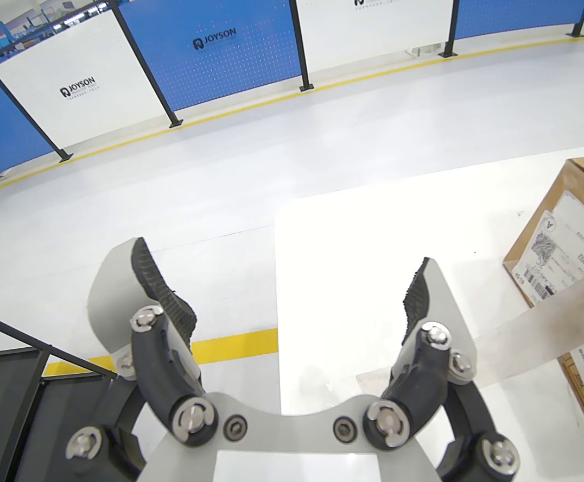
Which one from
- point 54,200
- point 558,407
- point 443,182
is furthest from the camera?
point 54,200

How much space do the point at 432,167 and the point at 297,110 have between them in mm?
1337

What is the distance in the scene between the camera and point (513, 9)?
221.2 cm

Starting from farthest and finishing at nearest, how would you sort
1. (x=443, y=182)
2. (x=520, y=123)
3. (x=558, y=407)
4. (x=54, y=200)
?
(x=54, y=200)
(x=520, y=123)
(x=443, y=182)
(x=558, y=407)

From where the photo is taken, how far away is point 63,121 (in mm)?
2460

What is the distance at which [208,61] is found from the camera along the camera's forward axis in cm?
235.2

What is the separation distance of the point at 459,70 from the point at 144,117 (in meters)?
3.01

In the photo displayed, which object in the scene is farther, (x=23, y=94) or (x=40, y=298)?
(x=23, y=94)

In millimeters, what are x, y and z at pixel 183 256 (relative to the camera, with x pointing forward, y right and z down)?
(1384, -585, 85)

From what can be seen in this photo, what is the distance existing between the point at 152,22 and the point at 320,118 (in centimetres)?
164.2

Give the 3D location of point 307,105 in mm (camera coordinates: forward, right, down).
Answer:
(2338, 138, -1214)

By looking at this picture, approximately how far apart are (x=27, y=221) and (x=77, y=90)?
1.31m

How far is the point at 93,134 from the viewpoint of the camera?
2.60 metres

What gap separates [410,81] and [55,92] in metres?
3.26

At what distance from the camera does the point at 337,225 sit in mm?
457

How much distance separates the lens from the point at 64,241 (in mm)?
1684

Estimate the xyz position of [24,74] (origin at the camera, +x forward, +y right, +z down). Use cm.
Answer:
(211.5, -242.0, -151.4)

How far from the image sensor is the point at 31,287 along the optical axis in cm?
144.9

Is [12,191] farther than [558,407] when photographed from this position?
Yes

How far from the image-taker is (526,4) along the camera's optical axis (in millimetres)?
2175

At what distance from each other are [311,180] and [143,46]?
2.05 metres

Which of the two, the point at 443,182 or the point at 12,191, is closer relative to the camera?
the point at 443,182

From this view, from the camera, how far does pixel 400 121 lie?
185.3 centimetres
